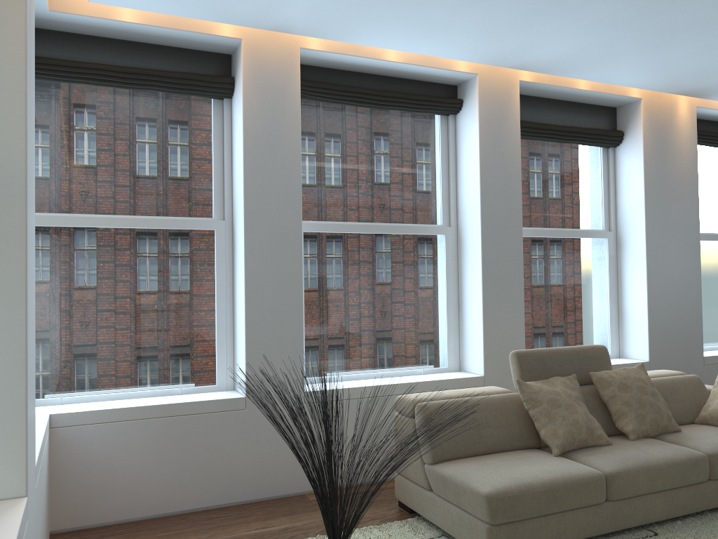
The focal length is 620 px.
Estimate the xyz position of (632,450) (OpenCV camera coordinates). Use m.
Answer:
(1.60, 1.05, 3.63)

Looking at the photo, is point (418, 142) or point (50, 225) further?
point (418, 142)

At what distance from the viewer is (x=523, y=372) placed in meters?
3.96

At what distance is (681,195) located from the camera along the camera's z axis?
5.69m

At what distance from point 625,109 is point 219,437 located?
453cm

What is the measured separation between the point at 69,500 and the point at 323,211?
2497mm

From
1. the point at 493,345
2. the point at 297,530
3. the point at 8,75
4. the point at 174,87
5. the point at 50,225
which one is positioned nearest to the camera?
the point at 8,75

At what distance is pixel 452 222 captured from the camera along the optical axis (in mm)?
5065

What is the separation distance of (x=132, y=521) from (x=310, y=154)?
2.71 metres

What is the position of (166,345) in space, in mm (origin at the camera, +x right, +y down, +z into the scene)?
(-1279, 506, 4132)

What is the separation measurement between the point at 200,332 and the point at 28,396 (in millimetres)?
2060

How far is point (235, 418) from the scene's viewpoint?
3968 mm

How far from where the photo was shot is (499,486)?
3.06 m

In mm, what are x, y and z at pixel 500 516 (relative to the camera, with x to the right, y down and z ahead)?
(686, 1191, 3004)

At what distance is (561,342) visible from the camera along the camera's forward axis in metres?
5.49

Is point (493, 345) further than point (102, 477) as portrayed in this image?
Yes

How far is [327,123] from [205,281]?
1.50 meters

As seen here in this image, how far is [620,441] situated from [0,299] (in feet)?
11.3

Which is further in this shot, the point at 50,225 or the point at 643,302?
the point at 643,302

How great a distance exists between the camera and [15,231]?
2136 millimetres

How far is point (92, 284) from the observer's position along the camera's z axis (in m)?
3.96

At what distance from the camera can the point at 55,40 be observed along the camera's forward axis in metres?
3.87

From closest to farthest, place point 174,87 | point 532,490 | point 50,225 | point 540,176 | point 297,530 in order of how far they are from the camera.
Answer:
point 532,490, point 297,530, point 50,225, point 174,87, point 540,176
